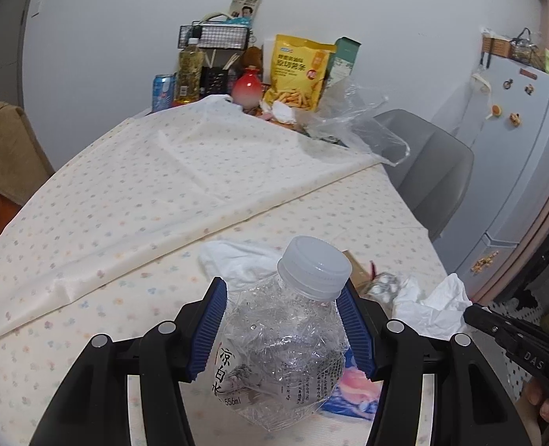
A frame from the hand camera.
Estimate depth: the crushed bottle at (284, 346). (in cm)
Roughly 10.4cm.
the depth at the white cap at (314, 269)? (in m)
Depth: 0.108m.
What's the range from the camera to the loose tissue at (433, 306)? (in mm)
Looks like 176mm.
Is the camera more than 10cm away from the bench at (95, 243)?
yes
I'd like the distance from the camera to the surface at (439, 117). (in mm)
Estimated at 945mm.
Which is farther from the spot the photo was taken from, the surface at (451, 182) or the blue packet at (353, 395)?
The surface at (451, 182) is further.
